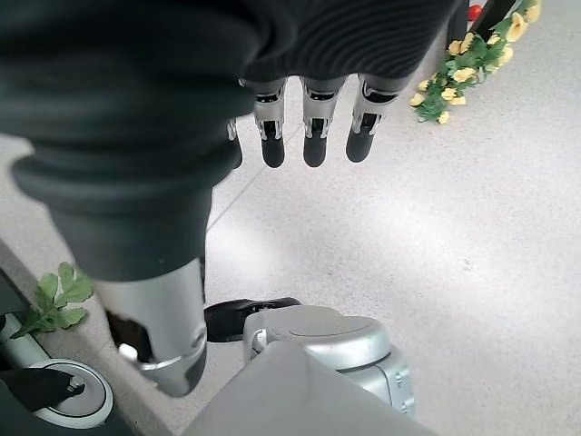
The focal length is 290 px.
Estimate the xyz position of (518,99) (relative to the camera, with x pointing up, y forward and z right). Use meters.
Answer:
(0.269, 0.577, 0.490)

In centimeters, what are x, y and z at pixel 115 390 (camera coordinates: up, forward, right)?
(-29.9, 54.4, -30.5)

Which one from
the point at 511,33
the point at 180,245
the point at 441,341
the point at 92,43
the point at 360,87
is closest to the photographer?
the point at 92,43

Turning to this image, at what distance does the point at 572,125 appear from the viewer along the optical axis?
55.5 cm

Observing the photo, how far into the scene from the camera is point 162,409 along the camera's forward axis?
532mm

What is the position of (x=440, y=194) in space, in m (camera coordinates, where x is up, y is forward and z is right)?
(0.073, 0.555, 0.317)

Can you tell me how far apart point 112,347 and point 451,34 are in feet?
3.019

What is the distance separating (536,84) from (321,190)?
0.489 metres

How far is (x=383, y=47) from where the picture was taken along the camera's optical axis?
7.6 cm

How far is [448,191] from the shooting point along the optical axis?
55.5 cm

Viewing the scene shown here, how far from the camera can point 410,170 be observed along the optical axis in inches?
22.51

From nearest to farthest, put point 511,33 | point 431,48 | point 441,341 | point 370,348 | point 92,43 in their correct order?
point 92,43 → point 370,348 → point 511,33 → point 441,341 → point 431,48

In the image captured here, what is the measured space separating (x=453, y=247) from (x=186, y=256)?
1.908ft

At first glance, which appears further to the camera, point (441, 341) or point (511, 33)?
point (441, 341)

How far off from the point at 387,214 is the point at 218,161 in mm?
547

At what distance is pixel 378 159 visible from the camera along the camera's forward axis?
0.584 metres

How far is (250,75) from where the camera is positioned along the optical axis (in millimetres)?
84

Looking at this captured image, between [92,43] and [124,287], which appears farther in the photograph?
[124,287]

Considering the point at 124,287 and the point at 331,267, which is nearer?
the point at 124,287

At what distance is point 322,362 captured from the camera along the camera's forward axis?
0.186 meters

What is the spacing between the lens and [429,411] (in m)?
0.476

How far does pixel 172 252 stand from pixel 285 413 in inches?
4.59
